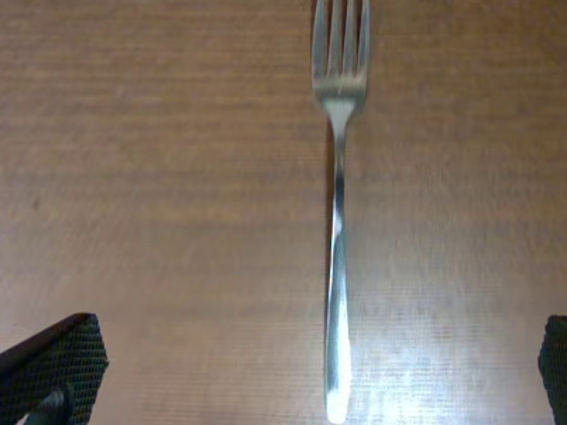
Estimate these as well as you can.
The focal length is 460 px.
> Verify: TCP axis passes within 47 mm of the shiny fork handle at (x=339, y=370).
Nope.
> Suppose you drive the end effector forward by 60 mm. Would you still come up short of the shiny fork handle at (x=339, y=370)?
Yep.
